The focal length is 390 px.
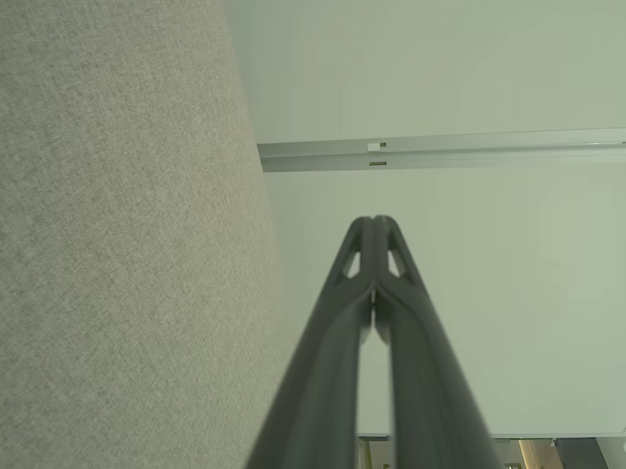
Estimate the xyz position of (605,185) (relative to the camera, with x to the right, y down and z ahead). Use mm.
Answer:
(545, -91, 645)

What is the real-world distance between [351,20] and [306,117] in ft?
0.56

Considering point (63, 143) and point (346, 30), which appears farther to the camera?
point (346, 30)

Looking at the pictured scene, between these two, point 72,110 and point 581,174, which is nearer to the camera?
point 72,110

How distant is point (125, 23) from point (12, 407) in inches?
7.12

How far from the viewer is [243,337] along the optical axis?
35.4 cm

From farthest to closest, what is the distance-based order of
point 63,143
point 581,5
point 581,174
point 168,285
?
point 581,174 > point 581,5 > point 168,285 > point 63,143

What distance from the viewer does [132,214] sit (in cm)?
21.1

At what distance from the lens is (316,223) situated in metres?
0.77

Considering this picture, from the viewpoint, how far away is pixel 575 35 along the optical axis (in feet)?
1.72

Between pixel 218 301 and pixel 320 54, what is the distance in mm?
434

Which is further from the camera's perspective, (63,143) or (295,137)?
(295,137)

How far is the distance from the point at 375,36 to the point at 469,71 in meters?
0.16

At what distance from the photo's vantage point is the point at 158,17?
23.2 centimetres

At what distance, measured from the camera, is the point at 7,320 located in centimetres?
14.9

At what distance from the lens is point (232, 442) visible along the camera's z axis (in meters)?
0.33

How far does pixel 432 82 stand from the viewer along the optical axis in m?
0.57

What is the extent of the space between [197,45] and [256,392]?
11.97 inches

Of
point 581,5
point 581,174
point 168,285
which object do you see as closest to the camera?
point 168,285

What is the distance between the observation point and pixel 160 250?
236mm

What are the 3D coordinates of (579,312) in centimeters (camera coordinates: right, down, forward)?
(60.2, 18.0, 80.8)

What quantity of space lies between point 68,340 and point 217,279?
0.14 m

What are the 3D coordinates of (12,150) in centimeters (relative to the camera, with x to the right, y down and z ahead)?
(-10.8, -3.1, 14.8)
